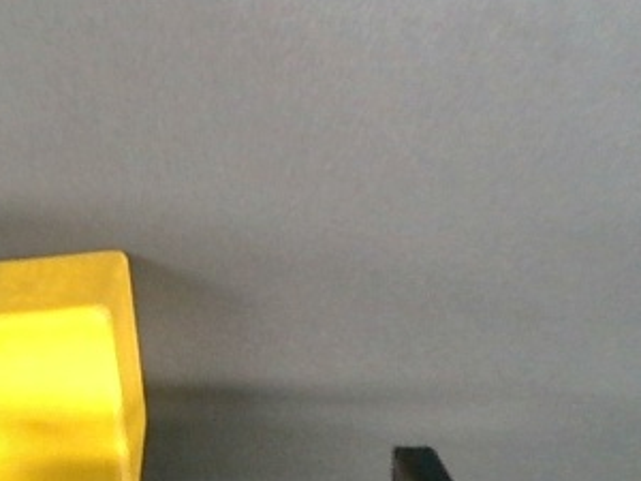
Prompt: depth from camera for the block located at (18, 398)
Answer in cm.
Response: Around 16.4 cm.

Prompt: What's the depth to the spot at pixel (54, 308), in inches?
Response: Around 6.5 in.

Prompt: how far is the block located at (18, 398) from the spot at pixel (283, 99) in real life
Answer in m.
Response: Around 0.101 m.

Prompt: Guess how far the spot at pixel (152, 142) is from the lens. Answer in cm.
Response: Around 21.1 cm.

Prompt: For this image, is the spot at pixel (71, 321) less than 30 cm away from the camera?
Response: Yep.

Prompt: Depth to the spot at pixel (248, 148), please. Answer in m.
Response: Around 0.216 m.

